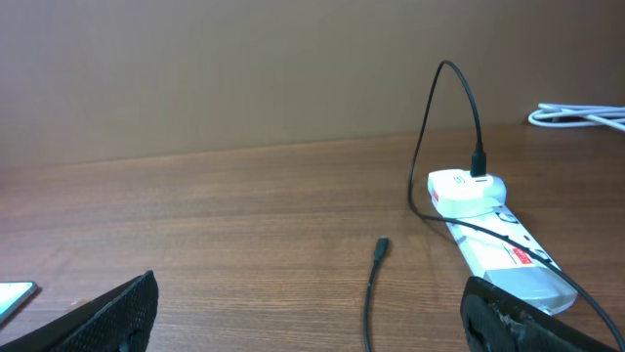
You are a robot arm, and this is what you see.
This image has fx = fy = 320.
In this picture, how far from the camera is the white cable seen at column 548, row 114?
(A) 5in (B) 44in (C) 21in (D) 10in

(C)

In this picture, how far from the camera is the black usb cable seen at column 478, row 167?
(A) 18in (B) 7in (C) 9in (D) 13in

(D)

